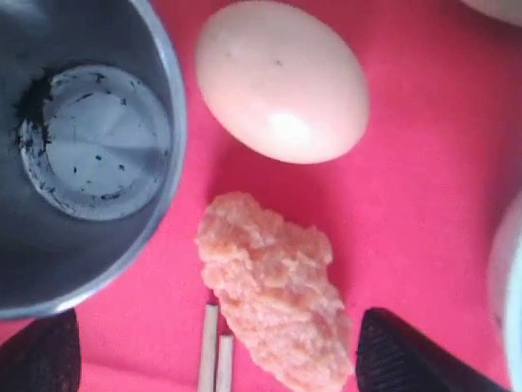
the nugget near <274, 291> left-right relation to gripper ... right
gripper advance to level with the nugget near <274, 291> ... 2.7 centimetres
